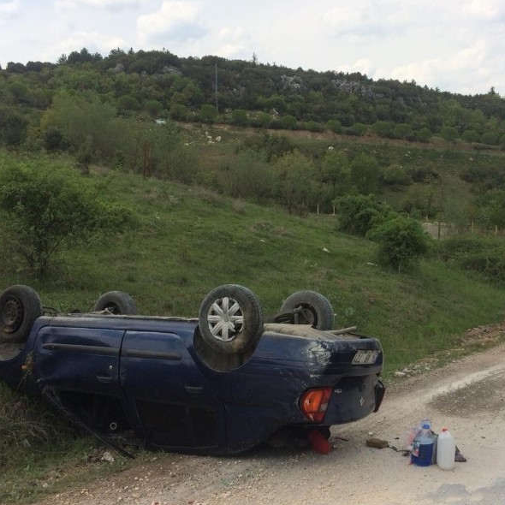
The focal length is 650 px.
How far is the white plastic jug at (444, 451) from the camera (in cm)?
565.2
